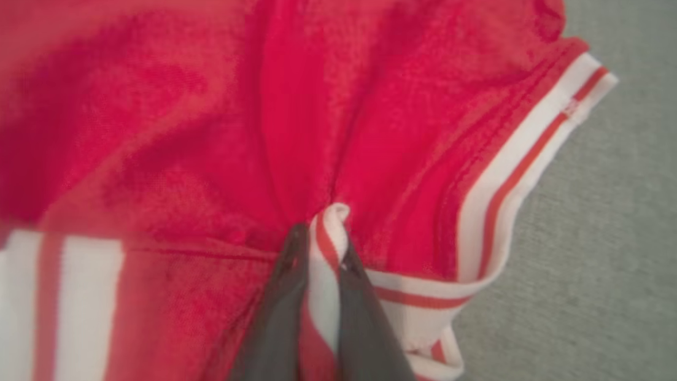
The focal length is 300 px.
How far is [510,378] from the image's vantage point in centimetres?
8.9

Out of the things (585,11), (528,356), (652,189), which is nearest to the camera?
(528,356)

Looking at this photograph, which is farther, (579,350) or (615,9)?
(615,9)

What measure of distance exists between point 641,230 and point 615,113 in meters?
0.05

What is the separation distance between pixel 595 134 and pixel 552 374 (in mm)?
93

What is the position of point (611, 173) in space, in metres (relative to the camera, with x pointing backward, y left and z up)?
(-0.116, -0.104, 0.007)

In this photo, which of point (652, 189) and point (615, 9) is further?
point (615, 9)

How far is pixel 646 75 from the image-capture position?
0.14 metres

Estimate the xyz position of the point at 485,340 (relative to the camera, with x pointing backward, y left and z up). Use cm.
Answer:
(-9.2, -4.6, -4.7)

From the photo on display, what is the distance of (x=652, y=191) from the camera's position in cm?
11.4

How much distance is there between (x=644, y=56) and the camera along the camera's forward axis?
5.65 inches

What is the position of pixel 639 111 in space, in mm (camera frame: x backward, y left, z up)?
(-128, -126, 33)

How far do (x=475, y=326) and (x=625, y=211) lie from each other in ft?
0.24

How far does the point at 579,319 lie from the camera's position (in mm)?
96

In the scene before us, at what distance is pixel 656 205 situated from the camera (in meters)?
0.11

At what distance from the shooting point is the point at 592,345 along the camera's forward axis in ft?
0.30

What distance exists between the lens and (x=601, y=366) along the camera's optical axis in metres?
0.09

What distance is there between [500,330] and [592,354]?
3.0 cm

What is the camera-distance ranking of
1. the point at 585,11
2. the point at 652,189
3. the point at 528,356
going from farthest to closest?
the point at 585,11, the point at 652,189, the point at 528,356

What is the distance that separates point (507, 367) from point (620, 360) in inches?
1.45

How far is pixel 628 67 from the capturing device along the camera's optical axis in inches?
5.47

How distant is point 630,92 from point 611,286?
0.09 meters

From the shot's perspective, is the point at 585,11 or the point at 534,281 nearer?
the point at 534,281
